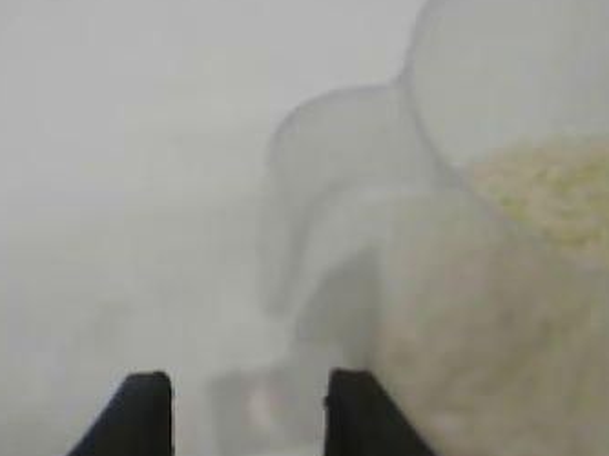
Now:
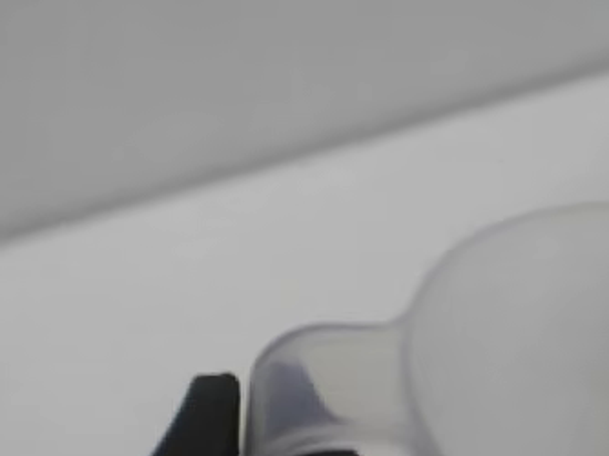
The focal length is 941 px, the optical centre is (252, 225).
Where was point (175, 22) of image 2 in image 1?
out of view
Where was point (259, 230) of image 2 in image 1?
out of view
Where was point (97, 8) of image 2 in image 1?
out of view
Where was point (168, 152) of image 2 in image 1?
out of view
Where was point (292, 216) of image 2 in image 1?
out of view
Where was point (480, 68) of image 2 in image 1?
out of view
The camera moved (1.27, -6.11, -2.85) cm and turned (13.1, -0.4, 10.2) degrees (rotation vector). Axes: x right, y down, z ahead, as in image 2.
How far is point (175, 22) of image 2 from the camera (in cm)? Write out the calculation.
Same point in image 1: out of view, so can't triangulate
Estimated depth ≈ 40.9 cm
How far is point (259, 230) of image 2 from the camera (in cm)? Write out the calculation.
Same point in image 1: out of view, so can't triangulate
Estimated depth ≈ 38.7 cm
